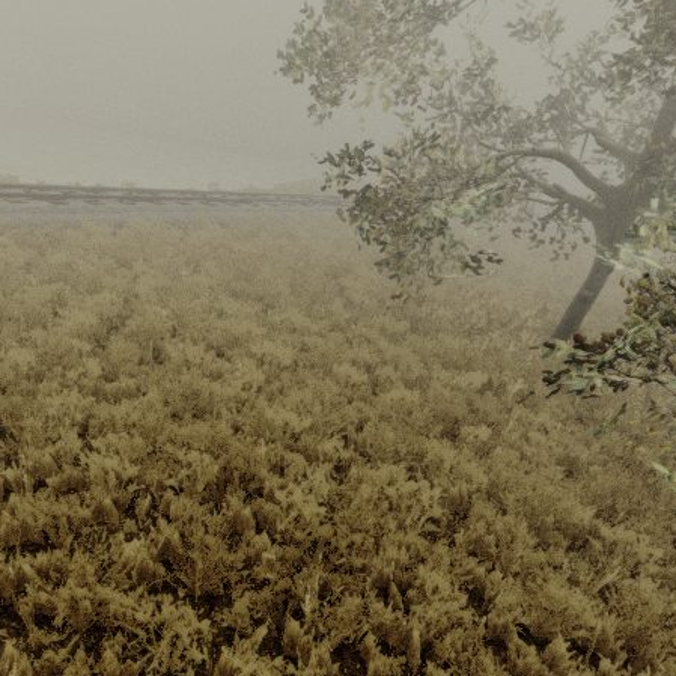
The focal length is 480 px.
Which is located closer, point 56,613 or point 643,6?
point 56,613

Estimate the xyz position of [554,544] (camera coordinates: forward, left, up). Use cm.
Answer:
(562, -243, -236)

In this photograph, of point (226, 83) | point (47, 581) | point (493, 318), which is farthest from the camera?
point (226, 83)

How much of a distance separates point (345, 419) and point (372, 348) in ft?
8.09

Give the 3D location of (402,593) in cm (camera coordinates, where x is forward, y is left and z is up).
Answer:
(457, -61, -247)

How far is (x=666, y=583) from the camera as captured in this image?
542 centimetres

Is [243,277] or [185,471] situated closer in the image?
[185,471]

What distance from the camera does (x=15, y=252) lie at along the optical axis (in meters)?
10.2

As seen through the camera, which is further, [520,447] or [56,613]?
[520,447]

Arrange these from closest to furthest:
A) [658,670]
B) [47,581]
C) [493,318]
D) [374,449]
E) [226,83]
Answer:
[47,581], [658,670], [374,449], [493,318], [226,83]

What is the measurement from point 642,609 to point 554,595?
94 centimetres

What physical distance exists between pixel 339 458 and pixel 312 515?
1731 mm

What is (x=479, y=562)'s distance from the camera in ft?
17.1

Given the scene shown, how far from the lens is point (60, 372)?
21.5ft

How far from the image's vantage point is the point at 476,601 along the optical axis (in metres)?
4.69

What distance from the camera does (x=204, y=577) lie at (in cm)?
396

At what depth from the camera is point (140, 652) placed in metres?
3.44

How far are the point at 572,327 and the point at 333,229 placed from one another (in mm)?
11873

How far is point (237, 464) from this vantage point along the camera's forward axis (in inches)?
193

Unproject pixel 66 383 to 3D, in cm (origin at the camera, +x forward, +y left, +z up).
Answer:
(625, 374, -62)

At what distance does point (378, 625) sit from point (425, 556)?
871 millimetres
